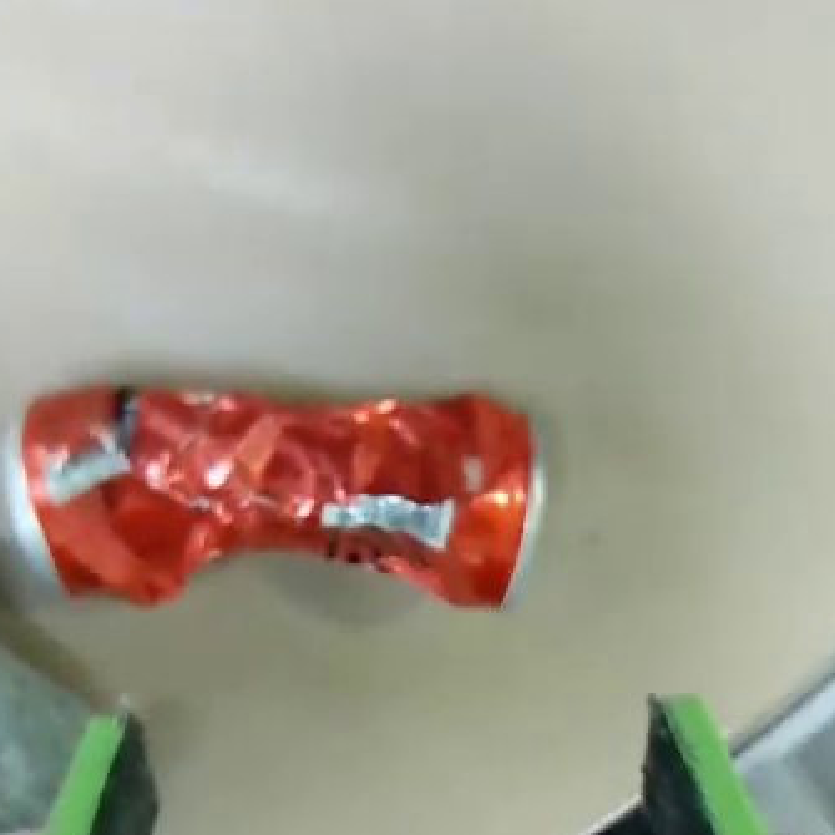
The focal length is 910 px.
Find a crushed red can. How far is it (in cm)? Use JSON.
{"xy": [138, 489], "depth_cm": 20.3}
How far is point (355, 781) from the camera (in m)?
0.287
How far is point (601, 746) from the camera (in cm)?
28.7
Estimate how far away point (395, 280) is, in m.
0.234
